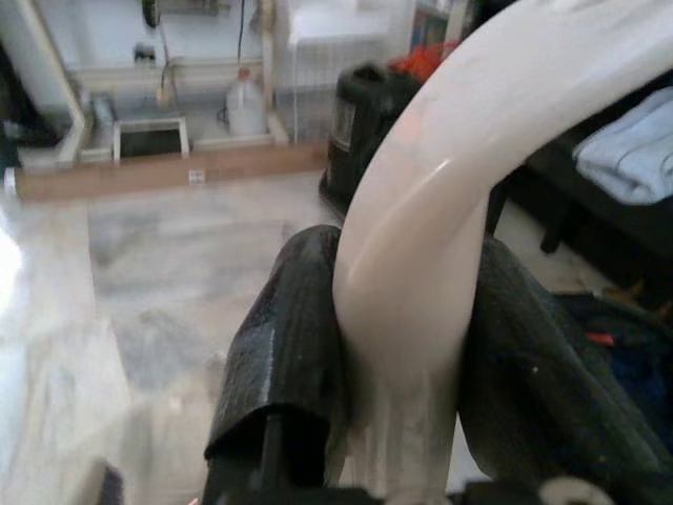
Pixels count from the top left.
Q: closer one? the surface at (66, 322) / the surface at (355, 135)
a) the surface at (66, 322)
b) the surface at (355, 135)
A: a
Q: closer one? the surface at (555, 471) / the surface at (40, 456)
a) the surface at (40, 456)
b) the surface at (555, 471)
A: b
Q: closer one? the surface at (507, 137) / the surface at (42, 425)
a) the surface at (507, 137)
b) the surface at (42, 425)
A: a
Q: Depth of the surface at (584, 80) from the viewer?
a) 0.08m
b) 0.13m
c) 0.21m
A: a
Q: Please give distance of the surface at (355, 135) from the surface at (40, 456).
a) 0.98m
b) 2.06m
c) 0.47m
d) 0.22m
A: a
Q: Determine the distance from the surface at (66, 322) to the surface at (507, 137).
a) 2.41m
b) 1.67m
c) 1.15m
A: c
